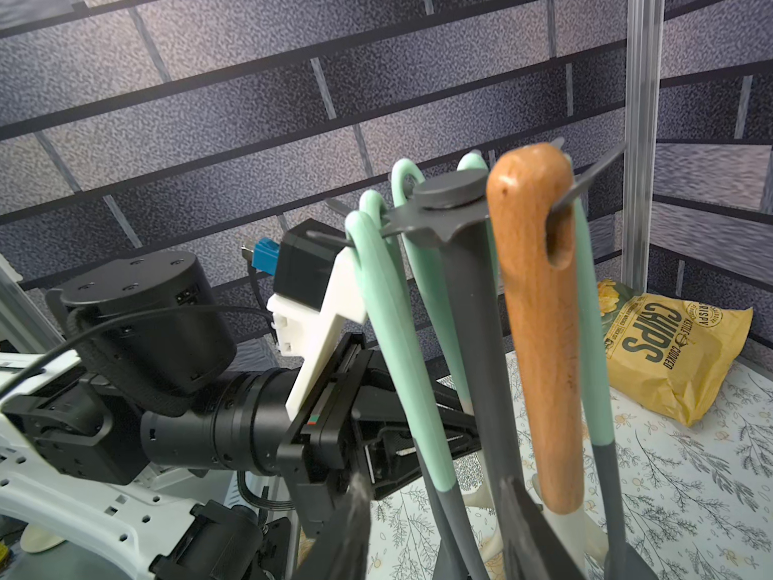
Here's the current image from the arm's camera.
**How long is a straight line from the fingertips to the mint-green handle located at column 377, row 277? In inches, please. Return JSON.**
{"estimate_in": 2.4}

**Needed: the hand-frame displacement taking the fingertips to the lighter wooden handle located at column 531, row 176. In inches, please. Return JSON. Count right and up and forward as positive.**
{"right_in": 0.9, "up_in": 3.1, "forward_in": 0.7}

